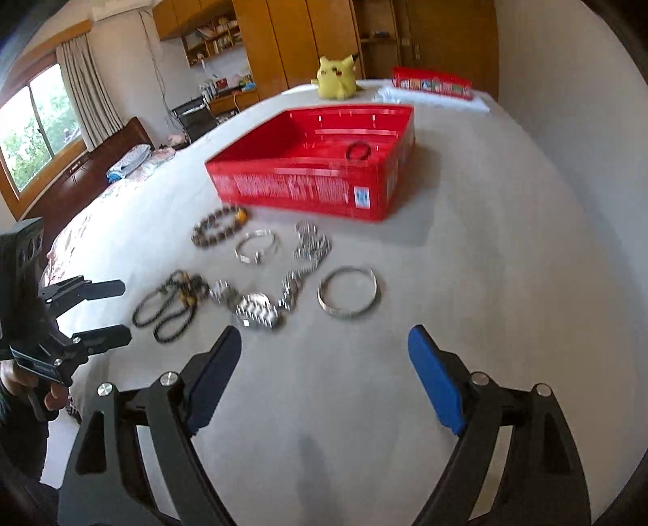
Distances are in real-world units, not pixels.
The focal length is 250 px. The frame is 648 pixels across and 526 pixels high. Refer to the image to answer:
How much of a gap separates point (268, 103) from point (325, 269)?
92.4 cm

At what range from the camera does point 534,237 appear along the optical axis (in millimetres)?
202

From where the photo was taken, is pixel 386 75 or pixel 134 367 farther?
pixel 386 75

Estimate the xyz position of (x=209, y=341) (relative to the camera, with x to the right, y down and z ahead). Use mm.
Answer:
(-98, 65, 188)

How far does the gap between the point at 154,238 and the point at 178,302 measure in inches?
6.50

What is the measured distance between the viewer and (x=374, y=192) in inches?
8.81

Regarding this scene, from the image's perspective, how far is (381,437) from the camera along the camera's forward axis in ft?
0.406

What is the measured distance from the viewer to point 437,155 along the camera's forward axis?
0.333 metres

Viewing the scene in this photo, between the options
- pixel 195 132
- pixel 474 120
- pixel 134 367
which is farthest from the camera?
pixel 195 132

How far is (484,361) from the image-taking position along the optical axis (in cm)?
14.0

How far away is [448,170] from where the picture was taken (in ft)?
0.987

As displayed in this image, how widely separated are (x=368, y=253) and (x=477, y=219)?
132 mm

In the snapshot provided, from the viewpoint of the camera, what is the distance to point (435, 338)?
161mm

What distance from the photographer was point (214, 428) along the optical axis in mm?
137

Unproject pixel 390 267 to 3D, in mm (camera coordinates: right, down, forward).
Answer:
(56, 2, 210)

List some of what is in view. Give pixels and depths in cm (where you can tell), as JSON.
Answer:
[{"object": "bead bracelet", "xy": [359, 152]}, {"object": "watch", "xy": [259, 312], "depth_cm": 19.5}]

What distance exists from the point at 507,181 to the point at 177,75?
3.640 metres
